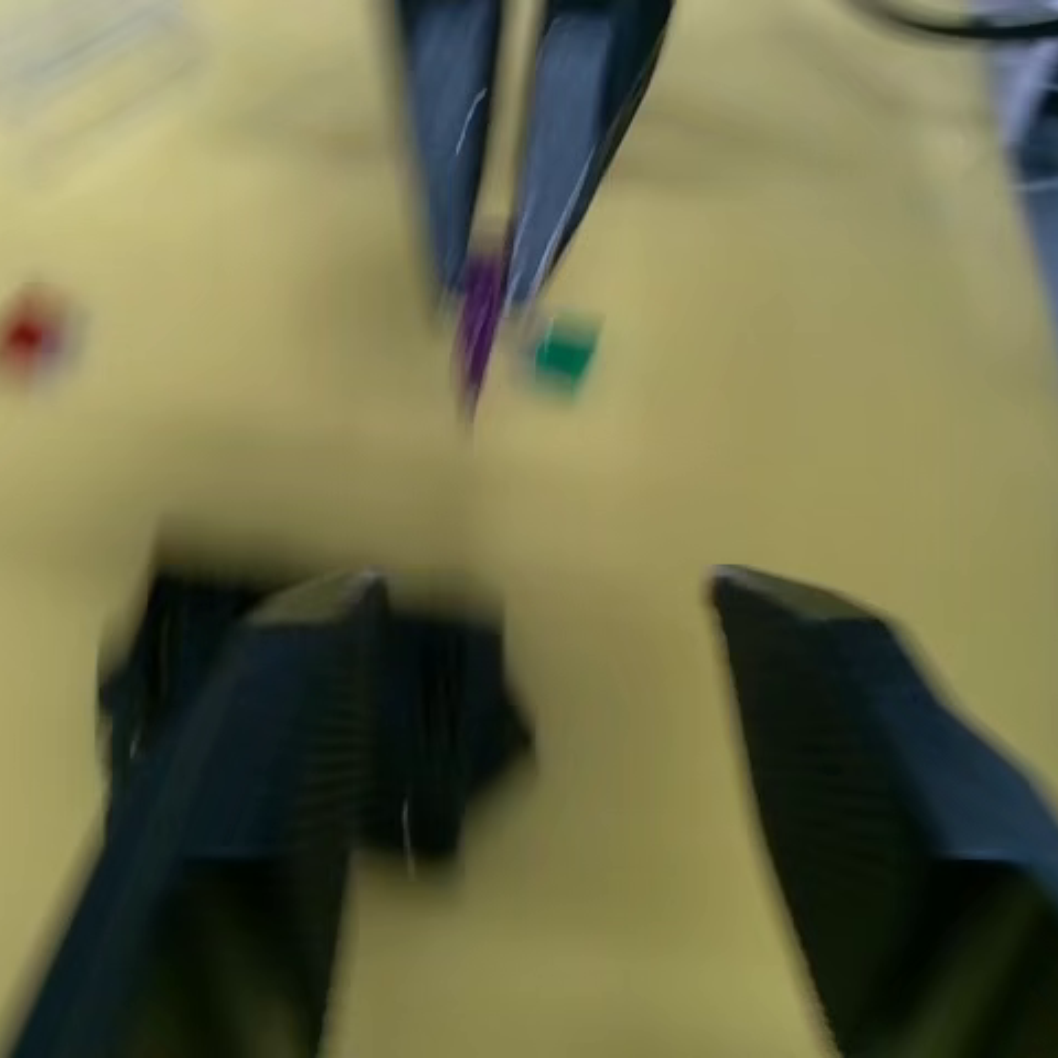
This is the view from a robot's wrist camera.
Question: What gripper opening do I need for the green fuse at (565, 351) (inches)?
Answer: 0.5 inches

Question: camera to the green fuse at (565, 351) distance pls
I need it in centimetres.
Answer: About 22.3 centimetres.

